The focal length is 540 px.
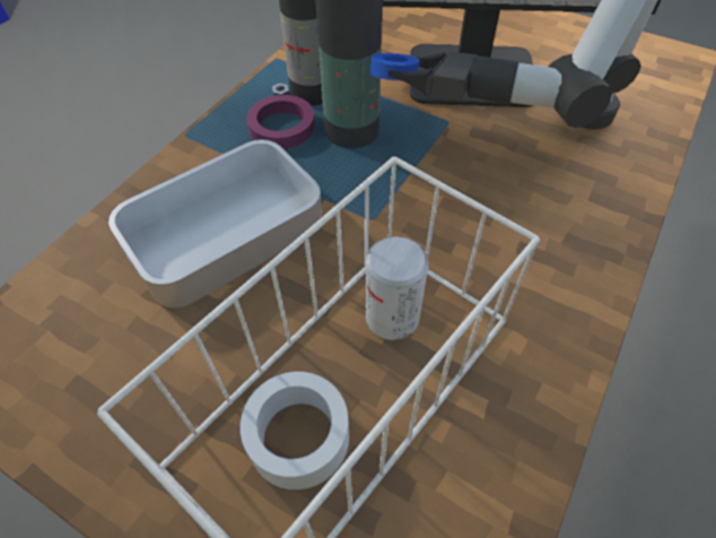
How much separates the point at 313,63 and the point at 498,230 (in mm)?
391

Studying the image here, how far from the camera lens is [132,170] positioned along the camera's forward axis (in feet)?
6.064

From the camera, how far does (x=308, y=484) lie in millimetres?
542

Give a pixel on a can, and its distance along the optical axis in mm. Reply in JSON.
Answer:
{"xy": [394, 287], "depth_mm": 557}

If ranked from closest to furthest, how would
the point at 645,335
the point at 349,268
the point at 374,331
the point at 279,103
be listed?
the point at 374,331, the point at 349,268, the point at 279,103, the point at 645,335

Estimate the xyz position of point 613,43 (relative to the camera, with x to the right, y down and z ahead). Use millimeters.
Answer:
(296, -260, 624)

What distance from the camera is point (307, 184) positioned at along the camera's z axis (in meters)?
0.746

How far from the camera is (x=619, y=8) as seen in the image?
24.34 inches

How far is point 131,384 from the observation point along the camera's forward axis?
44.4 centimetres

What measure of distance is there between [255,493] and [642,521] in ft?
3.349

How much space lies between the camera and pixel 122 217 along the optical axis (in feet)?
2.353

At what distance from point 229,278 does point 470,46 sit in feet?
1.887

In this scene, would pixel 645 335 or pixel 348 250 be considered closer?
pixel 348 250

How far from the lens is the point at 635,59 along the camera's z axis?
2.564ft

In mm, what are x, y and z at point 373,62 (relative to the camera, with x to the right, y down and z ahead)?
(19, -262, 687)

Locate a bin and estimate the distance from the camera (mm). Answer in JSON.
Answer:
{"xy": [216, 222], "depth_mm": 760}

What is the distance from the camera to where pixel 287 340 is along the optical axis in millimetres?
638

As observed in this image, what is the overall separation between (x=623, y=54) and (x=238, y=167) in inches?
22.94

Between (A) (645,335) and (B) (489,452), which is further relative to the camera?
(A) (645,335)
